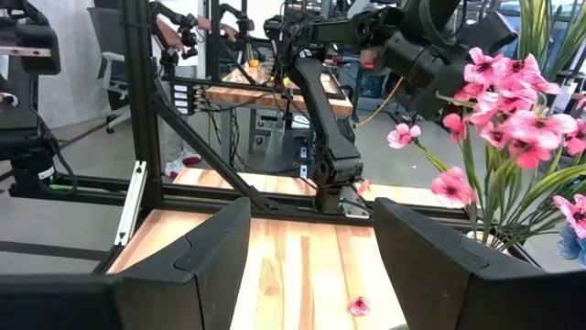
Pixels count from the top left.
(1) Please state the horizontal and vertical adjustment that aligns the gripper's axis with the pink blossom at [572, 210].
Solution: Move the gripper 21.0 centimetres to the right and 6.1 centimetres down.
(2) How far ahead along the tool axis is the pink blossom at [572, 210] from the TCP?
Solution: 10.8 centimetres ahead.
